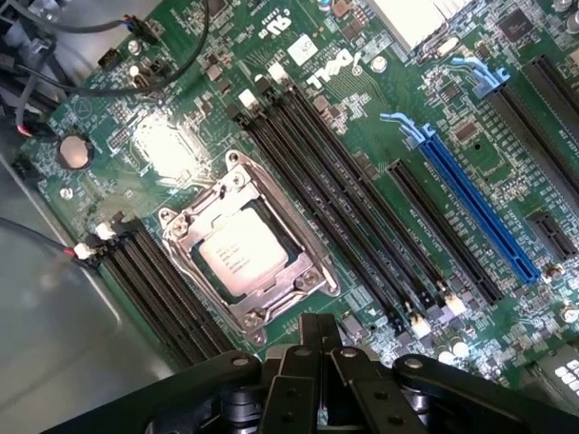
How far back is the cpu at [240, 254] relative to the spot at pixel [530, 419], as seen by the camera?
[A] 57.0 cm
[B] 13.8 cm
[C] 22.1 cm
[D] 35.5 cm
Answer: [B]
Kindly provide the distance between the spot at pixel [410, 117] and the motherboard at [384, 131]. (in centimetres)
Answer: 1.5 cm.
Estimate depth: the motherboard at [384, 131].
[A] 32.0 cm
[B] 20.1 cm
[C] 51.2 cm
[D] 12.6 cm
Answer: [B]
